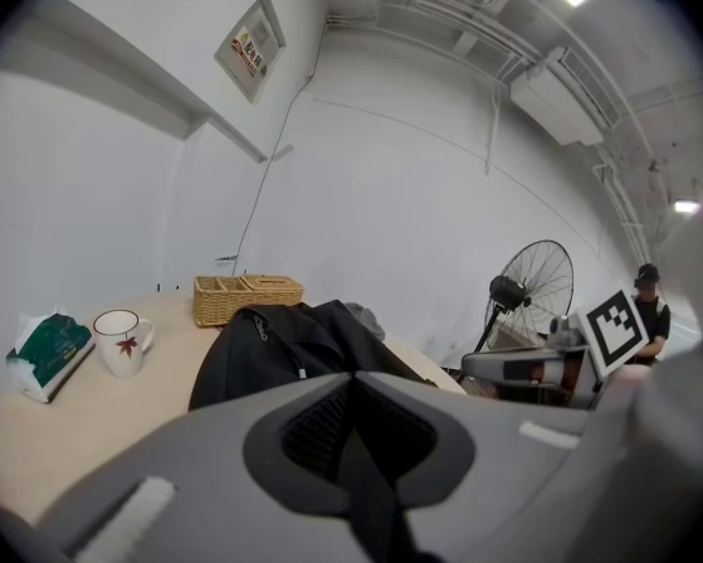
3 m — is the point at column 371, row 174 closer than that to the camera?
yes

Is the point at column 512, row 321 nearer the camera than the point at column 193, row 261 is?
no

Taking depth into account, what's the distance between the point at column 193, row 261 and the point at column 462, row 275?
2.12 m

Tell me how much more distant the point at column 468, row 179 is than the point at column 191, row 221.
0.63 m

